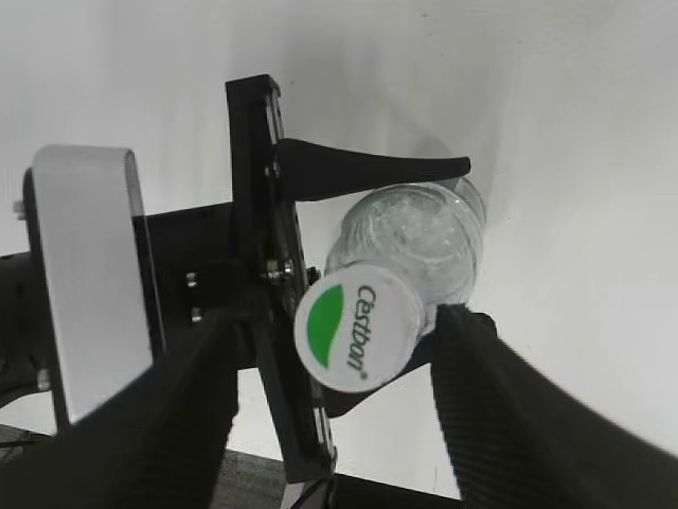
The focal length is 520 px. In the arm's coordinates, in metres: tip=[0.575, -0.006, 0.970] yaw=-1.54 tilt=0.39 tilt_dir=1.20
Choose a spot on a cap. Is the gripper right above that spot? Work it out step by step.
Cap: pixel (355, 330)
Going straight down, the gripper lands at: (357, 316)
Offset right in the image ≈ 0.000 m
Offset up in the image ≈ -0.003 m
Image right, in the arm's axes = (cos(yaw), sin(yaw)) = (cos(-1.54), sin(-1.54)) = (0.031, -1.000)
Image up, in the arm's axes = (-sin(yaw), cos(yaw)) = (1.000, 0.031)
Move = offset right · image right + offset up · image up = 0.000 · (0.031, -1.000) + (-0.003) · (1.000, 0.031) = (-0.003, 0.000) m
Target = tip + move = (0.575, -0.006) + (-0.003, 0.000) = (0.572, -0.006) m
Distance to move = √((-0.003)² + 0.000²) = 0.003 m
Lined up (within 0.02 m)? 0.003 < 0.02, so yes
